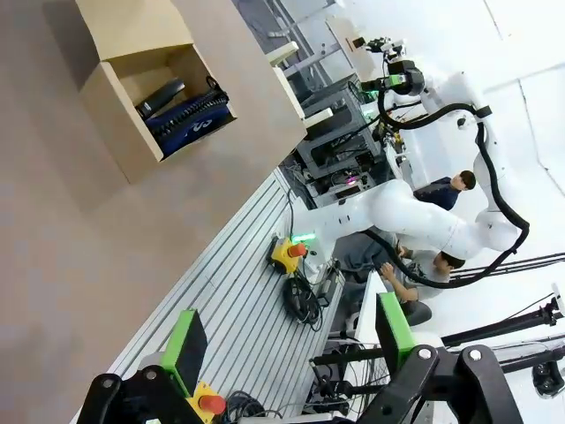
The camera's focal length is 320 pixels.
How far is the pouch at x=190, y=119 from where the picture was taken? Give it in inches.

Looks like 18.4 inches.

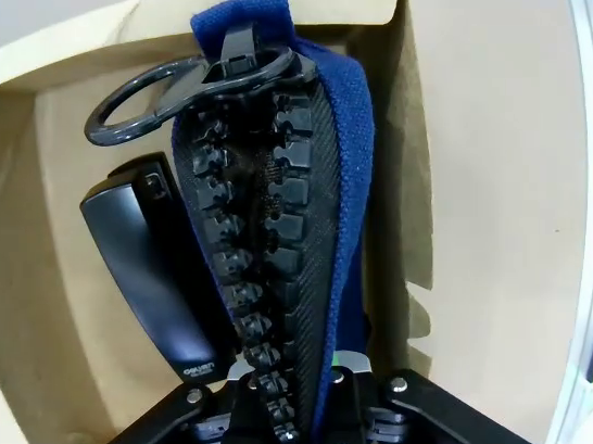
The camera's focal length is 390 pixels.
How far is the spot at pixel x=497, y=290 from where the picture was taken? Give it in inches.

Looks like 9.1 inches.

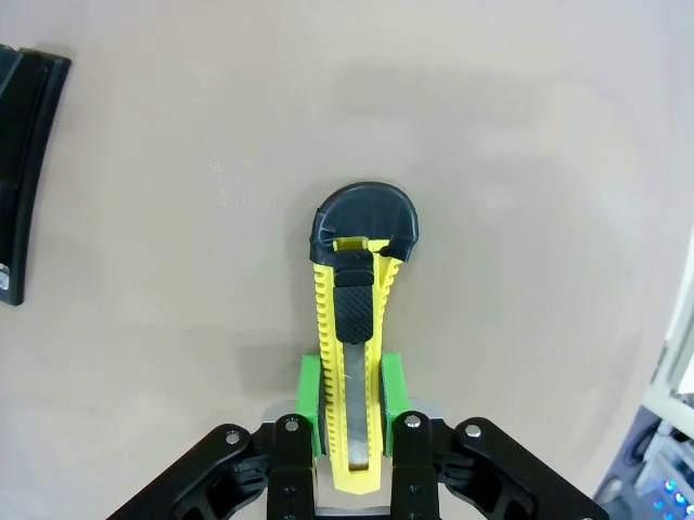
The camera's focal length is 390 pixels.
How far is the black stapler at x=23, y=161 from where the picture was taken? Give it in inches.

Looks like 4.6 inches.

